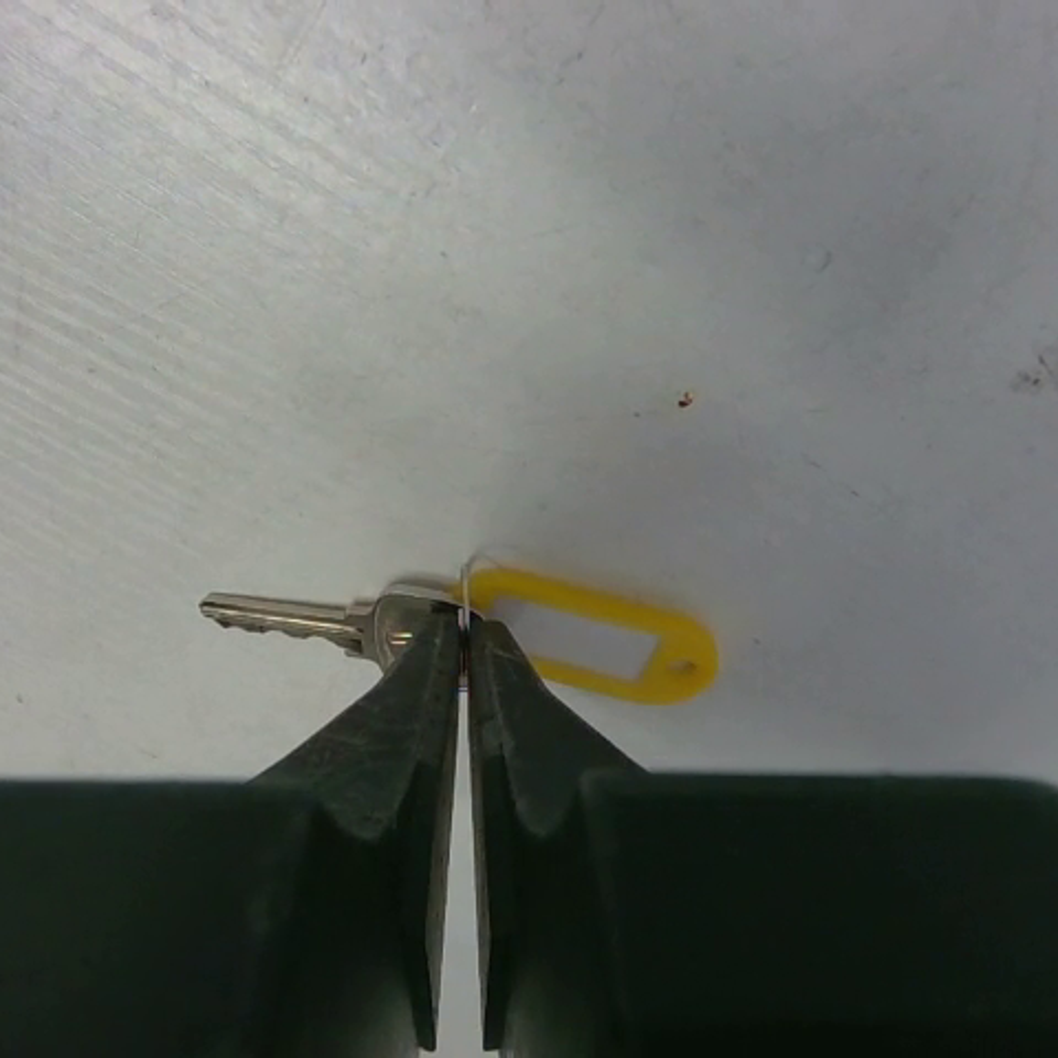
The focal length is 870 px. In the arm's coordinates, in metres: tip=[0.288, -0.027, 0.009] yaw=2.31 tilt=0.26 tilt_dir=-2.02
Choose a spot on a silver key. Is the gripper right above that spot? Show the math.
Silver key: pixel (375, 629)
Spot straight below the gripper: (466, 613)
Offset right in the picture ≈ -0.016 m
Offset up in the picture ≈ -0.004 m
Picture right, in the arm's axes = (cos(yaw), sin(yaw)) = (cos(2.31), sin(2.31)) = (-0.674, 0.739)
Picture up, in the arm's axes = (-sin(yaw), cos(yaw)) = (-0.739, -0.674)
Move = offset right × picture right + offset up × picture up = -0.016 × (-0.674, 0.739) + (-0.004) × (-0.739, -0.674) = (0.014, -0.009) m
New position = tip + move = (0.288, -0.027) + (0.014, -0.009) = (0.302, -0.036) m
Distance to move = √(0.014² + (-0.009)²) = 0.017 m
Lined up (within 0.02 m)? 0.017 < 0.02, so yes
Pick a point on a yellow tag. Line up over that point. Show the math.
Yellow tag: pixel (684, 662)
Spot straight below the gripper: (466, 613)
Offset right in the picture ≈ 0.039 m
Offset up in the picture ≈ -0.007 m
Picture right, in the arm's axes = (cos(yaw), sin(yaw)) = (cos(2.31), sin(2.31)) = (-0.674, 0.739)
Picture up, in the arm's axes = (-sin(yaw), cos(yaw)) = (-0.739, -0.674)
Move = offset right × picture right + offset up × picture up = 0.039 × (-0.674, 0.739) + (-0.007) × (-0.739, -0.674) = (-0.021, 0.034) m
New position = tip + move = (0.288, -0.027) + (-0.021, 0.034) = (0.267, 0.007) m
Distance to move = √((-0.021)² + 0.034²) = 0.040 m
Lined up before the move (within 0.02 m)? 0.040 ≥ 0.02, so no
